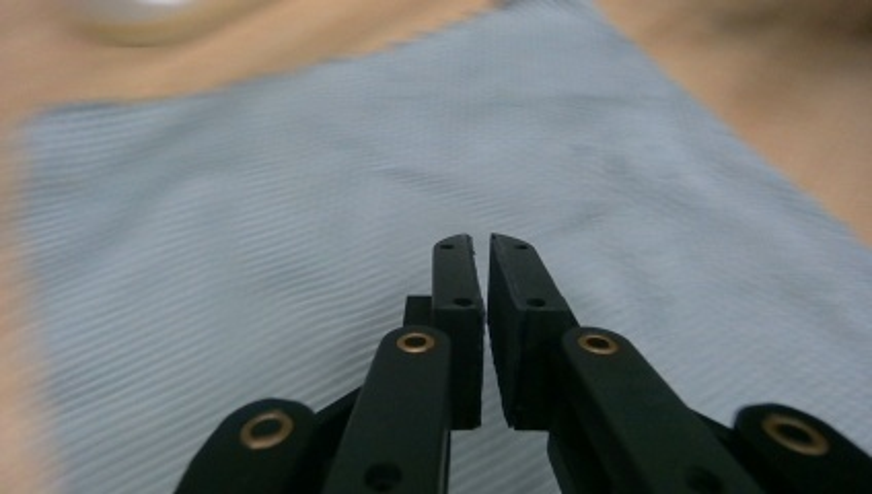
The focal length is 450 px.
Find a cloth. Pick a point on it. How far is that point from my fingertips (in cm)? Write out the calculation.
Where the fingertips would meet: pixel (474, 277), depth: about 11.4 cm
Cloth: pixel (243, 208), depth: about 14.4 cm
Ahead = object depth - fingertip depth = 14.4 - 11.4 = 3.0 cm
Right of the fingertips: about -7.2 cm
Down from the fingertips: about -2.0 cm
Straight-line distance = sqrt(ahead^2 + right^2 + down^2) = sqrt(3.0^2 + (-7.2)^2 + (-2.0)^2) = 8.1 cm
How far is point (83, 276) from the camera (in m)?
0.130
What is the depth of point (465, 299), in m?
0.081
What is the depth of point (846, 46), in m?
0.205
